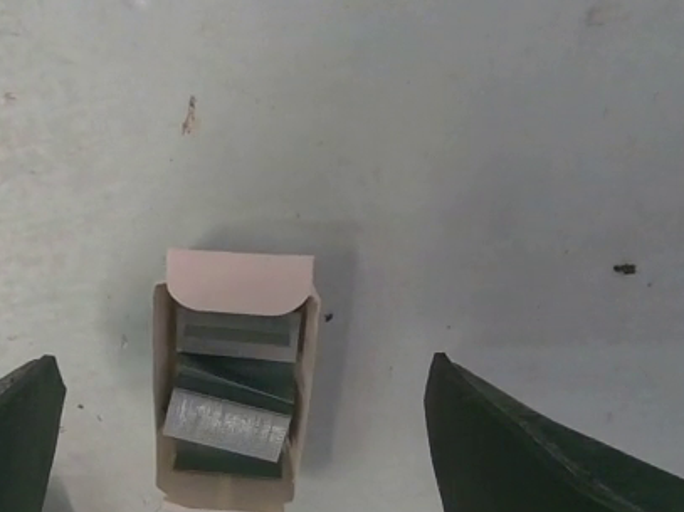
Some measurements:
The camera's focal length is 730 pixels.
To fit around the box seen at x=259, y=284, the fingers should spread 3.5 cm.
